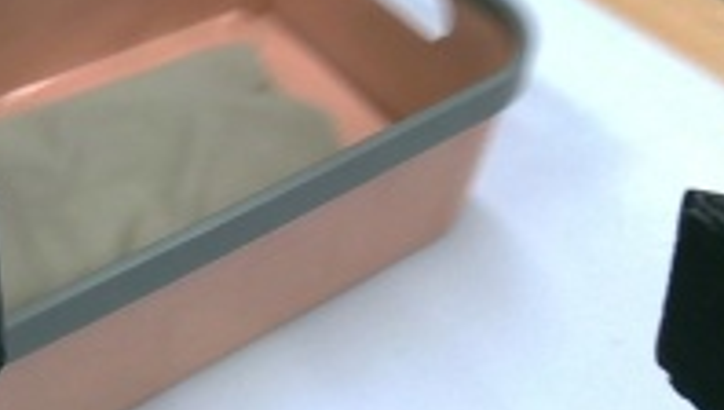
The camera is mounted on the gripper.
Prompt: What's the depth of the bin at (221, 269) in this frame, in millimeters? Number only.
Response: 231

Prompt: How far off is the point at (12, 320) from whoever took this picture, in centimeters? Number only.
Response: 18.4

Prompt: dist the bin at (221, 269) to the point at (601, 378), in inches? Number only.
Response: 5.6

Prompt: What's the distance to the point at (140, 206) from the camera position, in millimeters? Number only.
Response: 276

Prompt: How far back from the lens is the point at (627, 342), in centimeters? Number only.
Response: 30.2

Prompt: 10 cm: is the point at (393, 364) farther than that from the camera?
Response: yes

